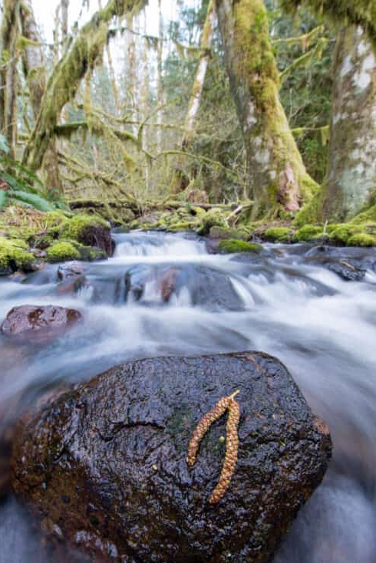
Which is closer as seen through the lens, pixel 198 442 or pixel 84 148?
pixel 198 442

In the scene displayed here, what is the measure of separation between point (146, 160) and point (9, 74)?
4.53 meters

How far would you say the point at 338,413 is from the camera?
1.80 meters

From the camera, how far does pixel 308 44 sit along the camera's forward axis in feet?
34.6

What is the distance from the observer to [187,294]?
3733mm

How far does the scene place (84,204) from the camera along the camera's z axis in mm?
9569

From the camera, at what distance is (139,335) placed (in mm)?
2763

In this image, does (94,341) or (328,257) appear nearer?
(94,341)

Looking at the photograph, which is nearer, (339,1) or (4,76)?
(339,1)

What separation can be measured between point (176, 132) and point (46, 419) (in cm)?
1555

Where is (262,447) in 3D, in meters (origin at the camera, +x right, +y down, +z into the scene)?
(0.26, 0.58, 1.08)

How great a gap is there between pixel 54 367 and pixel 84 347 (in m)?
0.38

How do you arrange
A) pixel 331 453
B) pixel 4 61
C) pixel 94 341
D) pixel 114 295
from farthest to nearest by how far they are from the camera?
pixel 4 61, pixel 114 295, pixel 94 341, pixel 331 453

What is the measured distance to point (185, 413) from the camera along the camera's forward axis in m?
1.12

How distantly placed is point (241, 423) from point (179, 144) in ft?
43.5

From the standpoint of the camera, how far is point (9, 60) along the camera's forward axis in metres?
7.07

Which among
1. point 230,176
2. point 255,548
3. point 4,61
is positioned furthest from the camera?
point 230,176

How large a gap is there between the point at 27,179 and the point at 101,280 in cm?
491

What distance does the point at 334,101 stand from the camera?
669 cm

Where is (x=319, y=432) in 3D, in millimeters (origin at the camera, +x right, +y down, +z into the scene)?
(507, 593, 1224)

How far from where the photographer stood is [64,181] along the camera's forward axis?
11.6 m

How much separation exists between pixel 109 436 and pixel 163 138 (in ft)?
50.4

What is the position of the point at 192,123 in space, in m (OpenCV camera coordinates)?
(0.14, -5.92, 12.77)
